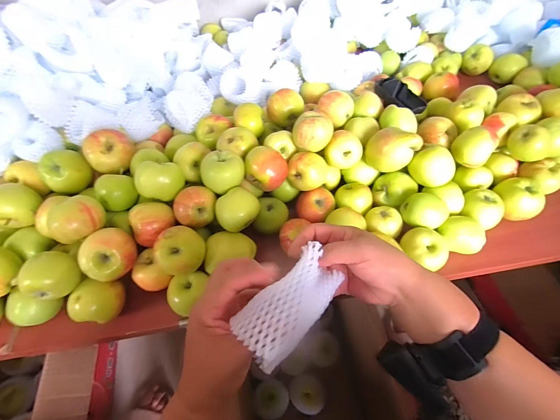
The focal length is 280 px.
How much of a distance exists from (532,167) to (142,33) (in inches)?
31.54

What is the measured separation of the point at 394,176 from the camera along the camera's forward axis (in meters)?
0.461

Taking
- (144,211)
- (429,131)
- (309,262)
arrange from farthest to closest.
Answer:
(429,131) → (144,211) → (309,262)

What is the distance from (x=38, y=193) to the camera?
0.439m

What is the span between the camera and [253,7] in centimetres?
76.7

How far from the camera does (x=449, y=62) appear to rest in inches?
25.74

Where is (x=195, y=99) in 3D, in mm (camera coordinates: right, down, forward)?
(-154, -200, 507)

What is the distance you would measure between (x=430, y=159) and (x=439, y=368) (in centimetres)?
28.7

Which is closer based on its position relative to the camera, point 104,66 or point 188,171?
point 188,171

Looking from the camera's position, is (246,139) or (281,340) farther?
(246,139)

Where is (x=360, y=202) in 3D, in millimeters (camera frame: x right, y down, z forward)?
(130, -13, 455)

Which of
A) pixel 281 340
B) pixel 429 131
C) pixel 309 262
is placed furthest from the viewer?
pixel 429 131

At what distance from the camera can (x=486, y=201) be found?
0.439 m

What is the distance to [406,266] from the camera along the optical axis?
0.274 metres

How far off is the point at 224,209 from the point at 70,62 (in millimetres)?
362

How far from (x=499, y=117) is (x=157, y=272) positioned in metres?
0.598

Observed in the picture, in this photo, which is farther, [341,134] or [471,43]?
[471,43]

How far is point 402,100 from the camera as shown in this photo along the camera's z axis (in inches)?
21.79

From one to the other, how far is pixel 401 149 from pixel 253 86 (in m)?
0.302

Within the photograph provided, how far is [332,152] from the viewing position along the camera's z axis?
1.456 ft

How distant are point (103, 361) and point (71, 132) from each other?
53.8 centimetres

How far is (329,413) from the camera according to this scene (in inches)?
25.47

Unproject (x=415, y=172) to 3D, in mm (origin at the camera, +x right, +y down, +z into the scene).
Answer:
(214, -60, 445)
